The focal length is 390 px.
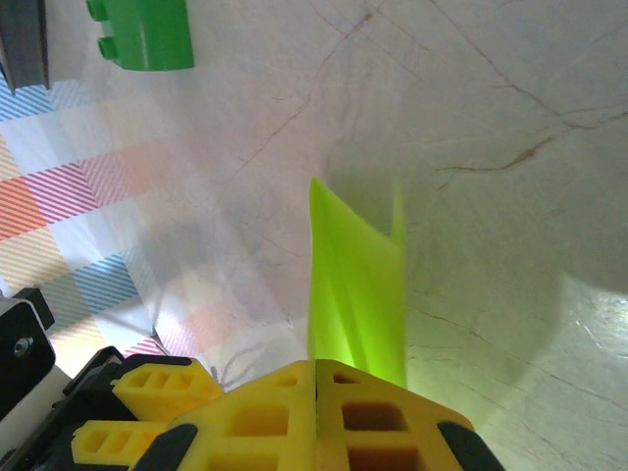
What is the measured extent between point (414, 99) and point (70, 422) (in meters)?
0.206

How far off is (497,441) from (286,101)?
0.451 ft

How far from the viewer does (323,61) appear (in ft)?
0.391

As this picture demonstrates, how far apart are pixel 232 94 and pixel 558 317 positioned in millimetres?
145

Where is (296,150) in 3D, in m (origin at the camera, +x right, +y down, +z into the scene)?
(-0.005, -0.033, 0.148)

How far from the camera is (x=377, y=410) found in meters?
0.071

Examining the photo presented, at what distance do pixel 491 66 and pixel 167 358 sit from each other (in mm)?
195

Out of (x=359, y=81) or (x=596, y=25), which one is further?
(x=359, y=81)

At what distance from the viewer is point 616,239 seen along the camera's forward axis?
0.077m

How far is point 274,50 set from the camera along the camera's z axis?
5.28 inches

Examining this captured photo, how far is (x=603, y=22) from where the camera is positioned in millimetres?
66

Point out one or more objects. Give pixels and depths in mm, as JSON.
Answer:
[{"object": "paper plane", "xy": [359, 285], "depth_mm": 126}, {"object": "green block", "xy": [141, 33], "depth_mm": 165}]

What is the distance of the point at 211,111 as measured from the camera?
188 mm

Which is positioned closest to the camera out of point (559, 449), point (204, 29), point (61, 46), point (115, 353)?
point (559, 449)

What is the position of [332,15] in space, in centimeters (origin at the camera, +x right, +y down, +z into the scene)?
(0.6, -6.3, 10.9)

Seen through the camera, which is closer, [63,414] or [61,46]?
[63,414]

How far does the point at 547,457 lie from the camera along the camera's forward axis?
113 millimetres

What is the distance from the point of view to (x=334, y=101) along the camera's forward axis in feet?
0.401
